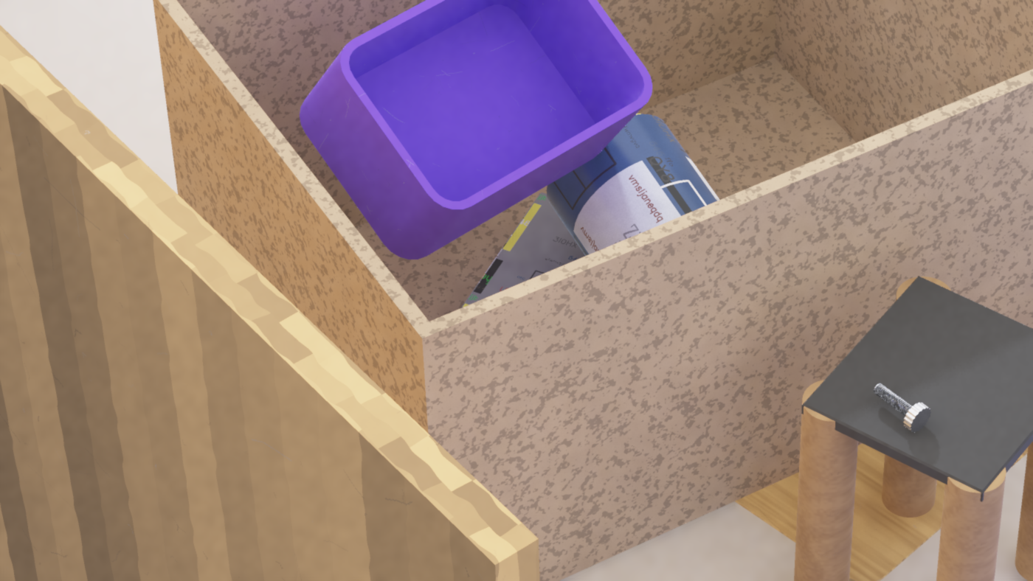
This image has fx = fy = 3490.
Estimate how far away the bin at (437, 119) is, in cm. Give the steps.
Real size ≈ 17.0 cm
Edges: (337, 178), (609, 18)
Size in pixels = sqrt((609 - 337)^2 + (178 - 18)^2) = 316 px
Distance = focal length * real size / size in pixels = 3490 * 17.0 / 316 = 187.8 cm
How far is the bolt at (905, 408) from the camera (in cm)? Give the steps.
Real size ≈ 3.2 cm
Edges: (875, 386), (925, 423)
Size in pixels = sqrt((925 - 875)^2 + (423 - 386)^2) = 62 px
Distance = focal length * real size / size in pixels = 3490 * 3.2 / 62 = 180.1 cm
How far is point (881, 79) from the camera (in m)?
2.008
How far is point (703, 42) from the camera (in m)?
2.082
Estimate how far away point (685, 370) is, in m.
1.779
